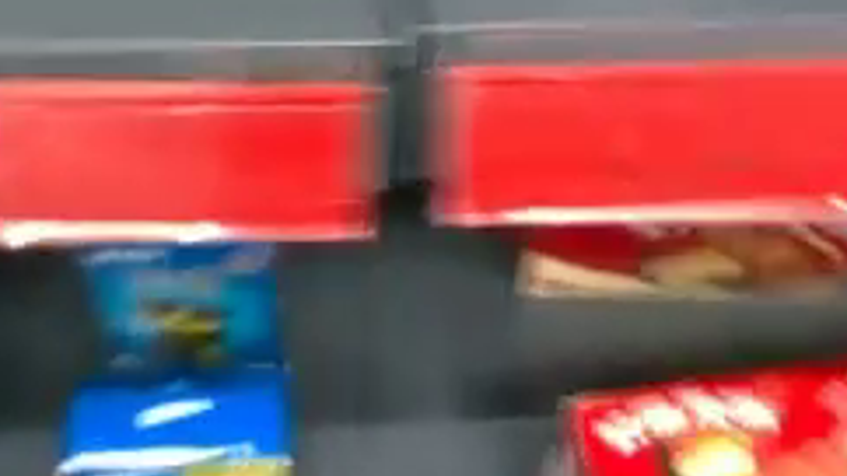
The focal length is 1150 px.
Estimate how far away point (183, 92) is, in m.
0.259
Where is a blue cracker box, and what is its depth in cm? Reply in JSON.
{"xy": [176, 442], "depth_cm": 46.5}
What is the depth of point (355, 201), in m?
0.271
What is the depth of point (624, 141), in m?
0.261
